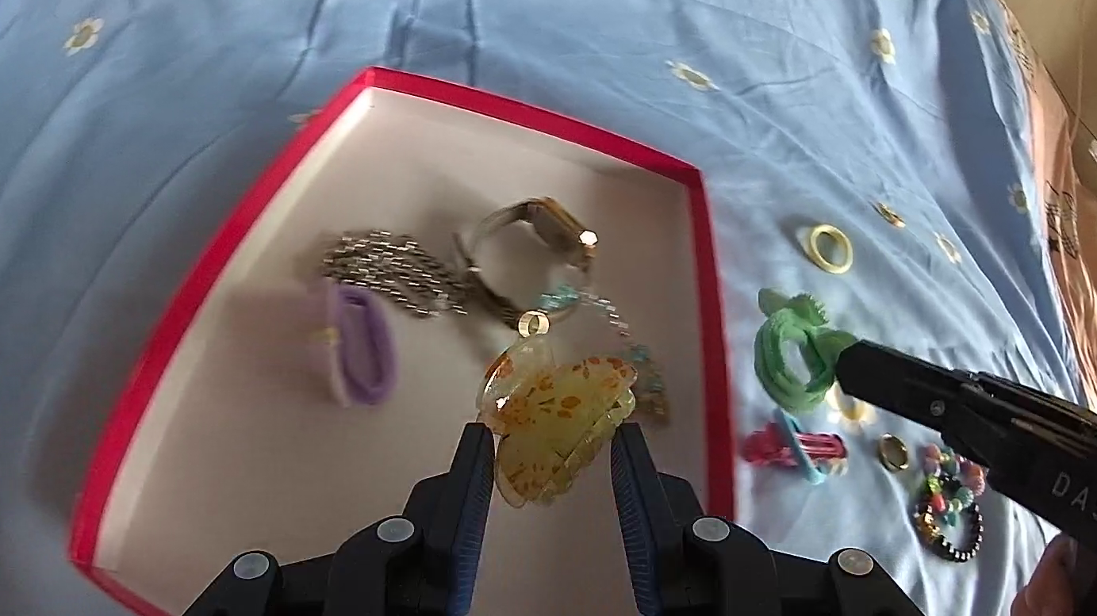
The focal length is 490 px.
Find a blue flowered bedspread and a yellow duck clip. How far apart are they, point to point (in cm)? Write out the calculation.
Blue flowered bedspread: at (831, 95), depth ~ 45.1 cm
Yellow duck clip: at (554, 417), depth ~ 11.2 cm
Difference across the image ~ 42.1 cm
Depth difference = 45.1 - 11.2 = 33.9 cm
Total distance = sqrt(difference across the image**2 + depth difference**2) = sqrt(42.1**2 + 33.9**2) = 54.1 cm
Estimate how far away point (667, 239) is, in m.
0.267
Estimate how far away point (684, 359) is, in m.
0.220
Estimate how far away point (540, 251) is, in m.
0.236
